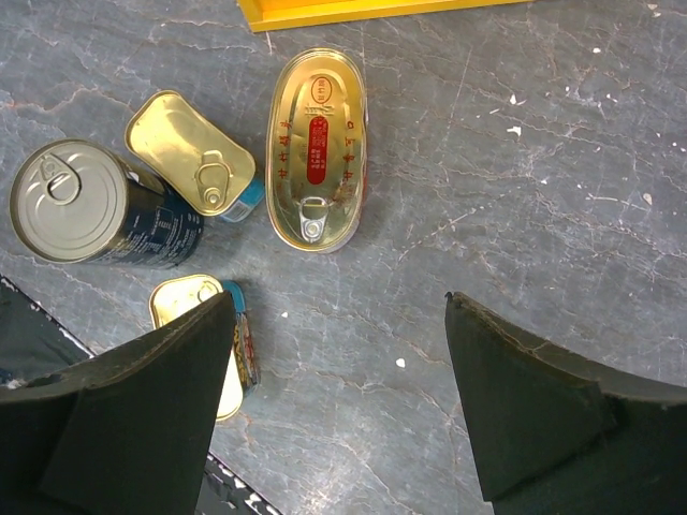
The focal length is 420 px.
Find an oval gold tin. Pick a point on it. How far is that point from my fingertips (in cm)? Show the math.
Where the fingertips would meet: at (338, 306), depth ≈ 14.9 cm
Oval gold tin: at (316, 179), depth ≈ 30.0 cm
Ahead = object depth − fingertip depth = 30.0 − 14.9 = 15.1 cm
Right of the fingertips ≈ -1.8 cm
Down from the fingertips ≈ -7.3 cm
Distance = √(ahead² + right² + down²) = √(15.1² + (-1.8)² + (-7.3)²) = 16.9 cm
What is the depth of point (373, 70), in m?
0.343
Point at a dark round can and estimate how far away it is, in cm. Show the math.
Position in the image: (82, 206)
Edges: (104, 264), (109, 152)
Size in pixels = √((109 − 104)² + (264 − 152)²) = 112 px
Physical size ≈ 6.8 cm
Distance from the camera = focal length × physical size ÷ size in pixels = 420 × 6.8 ÷ 112 = 25.5 cm
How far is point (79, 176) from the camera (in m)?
0.247
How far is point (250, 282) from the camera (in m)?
0.339
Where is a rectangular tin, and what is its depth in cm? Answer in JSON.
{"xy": [175, 297], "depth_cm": 29.3}
